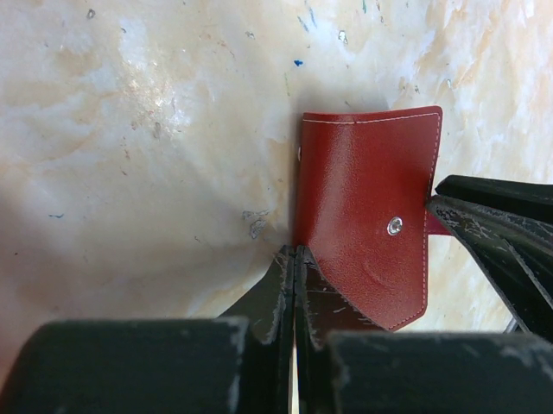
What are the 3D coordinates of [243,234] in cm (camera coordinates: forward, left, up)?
(14.0, 1.2, -1.0)

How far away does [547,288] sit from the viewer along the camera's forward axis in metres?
0.140

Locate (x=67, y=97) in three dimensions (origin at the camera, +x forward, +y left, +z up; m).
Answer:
(0.099, 0.054, 0.029)

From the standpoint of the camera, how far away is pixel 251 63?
0.420ft

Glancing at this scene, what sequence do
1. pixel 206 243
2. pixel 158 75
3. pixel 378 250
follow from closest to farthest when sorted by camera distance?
pixel 158 75, pixel 206 243, pixel 378 250

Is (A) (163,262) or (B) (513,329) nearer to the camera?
(A) (163,262)

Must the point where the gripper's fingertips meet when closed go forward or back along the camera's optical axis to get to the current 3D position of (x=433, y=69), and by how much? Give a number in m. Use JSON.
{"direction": "forward", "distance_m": 0.039}

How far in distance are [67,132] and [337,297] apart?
0.272 ft

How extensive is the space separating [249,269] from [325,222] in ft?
0.115

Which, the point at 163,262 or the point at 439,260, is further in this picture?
the point at 439,260

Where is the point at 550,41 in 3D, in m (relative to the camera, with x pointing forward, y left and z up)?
(0.266, -0.205, 0.124)

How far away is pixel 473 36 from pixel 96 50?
0.197 m

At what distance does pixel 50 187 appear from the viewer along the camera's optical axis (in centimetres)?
10.1

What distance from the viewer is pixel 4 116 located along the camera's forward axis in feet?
0.304

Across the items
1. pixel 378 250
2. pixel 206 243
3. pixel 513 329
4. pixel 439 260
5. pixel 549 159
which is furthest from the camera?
pixel 513 329

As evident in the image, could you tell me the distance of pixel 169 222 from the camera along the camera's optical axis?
122mm

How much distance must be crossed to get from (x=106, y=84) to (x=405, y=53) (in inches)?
5.27

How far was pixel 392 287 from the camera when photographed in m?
0.172

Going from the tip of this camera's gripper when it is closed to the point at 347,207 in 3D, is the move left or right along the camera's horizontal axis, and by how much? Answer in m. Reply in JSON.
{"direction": "right", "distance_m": 0.022}

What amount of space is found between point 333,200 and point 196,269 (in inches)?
2.29

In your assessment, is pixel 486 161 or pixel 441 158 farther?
pixel 486 161

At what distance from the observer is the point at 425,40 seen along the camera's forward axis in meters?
0.180

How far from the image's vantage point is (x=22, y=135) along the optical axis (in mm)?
95

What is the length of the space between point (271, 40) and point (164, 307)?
0.325ft

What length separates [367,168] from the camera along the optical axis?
0.150 m

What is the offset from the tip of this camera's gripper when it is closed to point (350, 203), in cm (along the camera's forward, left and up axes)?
(0.2, -2.3, 2.1)

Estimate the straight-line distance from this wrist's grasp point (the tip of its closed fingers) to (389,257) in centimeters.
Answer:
4.8
